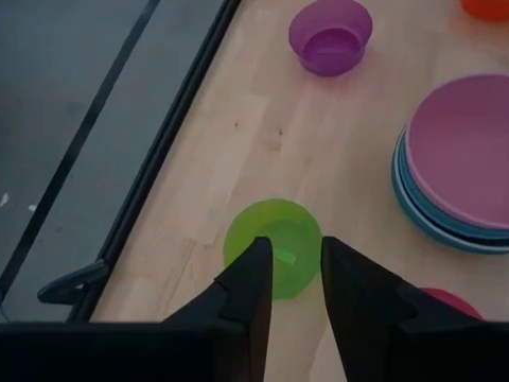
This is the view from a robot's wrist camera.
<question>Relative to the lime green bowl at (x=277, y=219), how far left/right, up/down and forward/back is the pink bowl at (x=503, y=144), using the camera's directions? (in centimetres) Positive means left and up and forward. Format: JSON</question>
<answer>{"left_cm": -23.4, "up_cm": 8.4, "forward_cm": -9.4}</answer>
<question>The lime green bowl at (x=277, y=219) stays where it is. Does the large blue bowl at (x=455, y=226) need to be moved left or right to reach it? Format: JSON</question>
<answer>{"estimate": "left"}</answer>
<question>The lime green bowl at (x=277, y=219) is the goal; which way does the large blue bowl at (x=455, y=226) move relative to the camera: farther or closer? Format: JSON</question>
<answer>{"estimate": "farther"}</answer>
